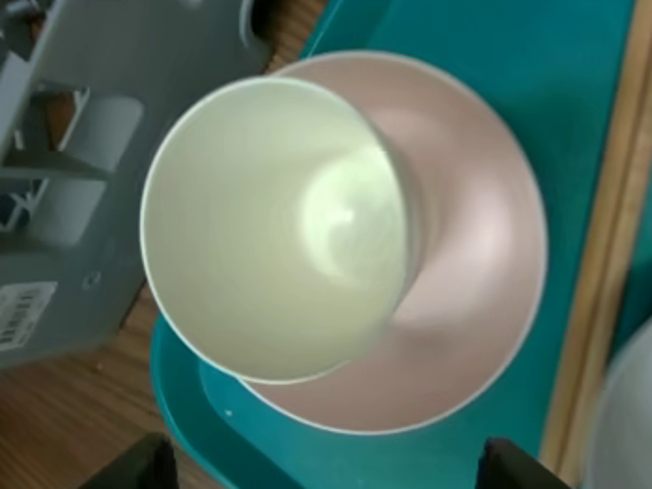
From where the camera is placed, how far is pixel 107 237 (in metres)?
0.23

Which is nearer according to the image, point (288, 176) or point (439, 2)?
point (288, 176)

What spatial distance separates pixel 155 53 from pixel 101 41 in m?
0.02

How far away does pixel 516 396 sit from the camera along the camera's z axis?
222mm

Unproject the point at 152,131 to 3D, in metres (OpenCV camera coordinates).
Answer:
(-0.062, -0.040, 0.216)

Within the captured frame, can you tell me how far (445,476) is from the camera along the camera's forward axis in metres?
0.23

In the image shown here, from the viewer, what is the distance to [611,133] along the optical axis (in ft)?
0.66

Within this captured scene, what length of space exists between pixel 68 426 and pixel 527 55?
0.27 metres

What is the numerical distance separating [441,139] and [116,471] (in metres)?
0.14

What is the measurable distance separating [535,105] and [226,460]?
183mm

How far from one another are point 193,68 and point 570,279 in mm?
151

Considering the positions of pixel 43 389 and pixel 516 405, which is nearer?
pixel 516 405

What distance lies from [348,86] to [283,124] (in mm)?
31

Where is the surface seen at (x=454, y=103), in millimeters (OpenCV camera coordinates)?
(37, -41, 175)

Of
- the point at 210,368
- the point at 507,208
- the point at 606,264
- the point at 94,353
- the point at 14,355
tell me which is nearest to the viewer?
the point at 507,208

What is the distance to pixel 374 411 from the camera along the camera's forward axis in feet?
0.63

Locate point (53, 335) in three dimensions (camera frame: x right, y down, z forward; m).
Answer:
(-0.109, 0.036, 0.242)

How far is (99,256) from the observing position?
0.23 m

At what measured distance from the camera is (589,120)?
0.20 meters

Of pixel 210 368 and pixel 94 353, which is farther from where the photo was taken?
pixel 94 353

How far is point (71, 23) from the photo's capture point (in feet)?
0.53

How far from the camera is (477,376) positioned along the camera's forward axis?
0.18 meters

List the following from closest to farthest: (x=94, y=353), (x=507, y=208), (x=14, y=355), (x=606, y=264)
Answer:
(x=507, y=208), (x=606, y=264), (x=14, y=355), (x=94, y=353)
